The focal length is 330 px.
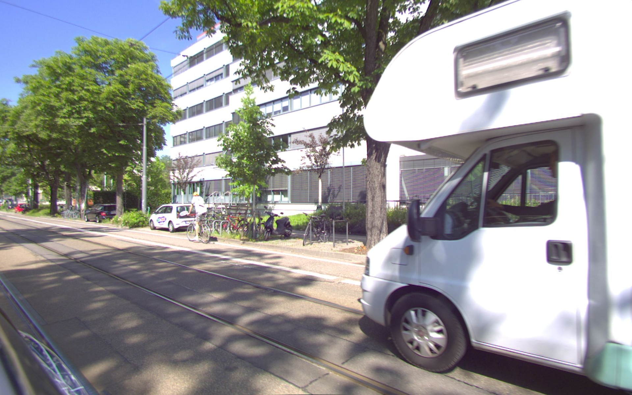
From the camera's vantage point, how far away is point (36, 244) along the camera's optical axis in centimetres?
1203

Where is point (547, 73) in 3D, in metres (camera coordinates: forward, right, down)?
(2.22, 1.60, -0.81)

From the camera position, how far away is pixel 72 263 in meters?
8.10

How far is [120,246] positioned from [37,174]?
45.7 meters

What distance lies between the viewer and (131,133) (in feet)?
72.6

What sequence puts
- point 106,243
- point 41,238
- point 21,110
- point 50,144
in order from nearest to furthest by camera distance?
point 106,243 → point 41,238 → point 21,110 → point 50,144

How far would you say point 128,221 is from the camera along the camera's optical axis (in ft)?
68.2

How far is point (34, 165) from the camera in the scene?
43.4 metres

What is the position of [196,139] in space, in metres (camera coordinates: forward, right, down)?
(40.50, -14.18, -6.80)

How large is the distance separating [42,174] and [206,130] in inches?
1001

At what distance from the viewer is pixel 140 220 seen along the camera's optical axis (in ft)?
67.4

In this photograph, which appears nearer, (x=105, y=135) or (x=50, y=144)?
(x=105, y=135)

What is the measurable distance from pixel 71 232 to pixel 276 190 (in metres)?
14.8

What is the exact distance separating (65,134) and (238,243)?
18934 mm

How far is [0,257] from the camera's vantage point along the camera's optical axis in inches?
350

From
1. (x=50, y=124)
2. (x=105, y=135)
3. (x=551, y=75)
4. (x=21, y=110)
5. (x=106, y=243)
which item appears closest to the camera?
(x=551, y=75)

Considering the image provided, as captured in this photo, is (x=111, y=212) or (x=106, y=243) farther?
(x=111, y=212)

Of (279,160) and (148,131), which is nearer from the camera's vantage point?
(279,160)

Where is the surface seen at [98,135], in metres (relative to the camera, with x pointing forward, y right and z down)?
(22.03, -14.23, -3.97)

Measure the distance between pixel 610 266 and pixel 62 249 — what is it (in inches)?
520

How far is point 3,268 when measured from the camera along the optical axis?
7492 mm

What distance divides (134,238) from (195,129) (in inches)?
1131

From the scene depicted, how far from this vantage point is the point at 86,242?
41.6 ft
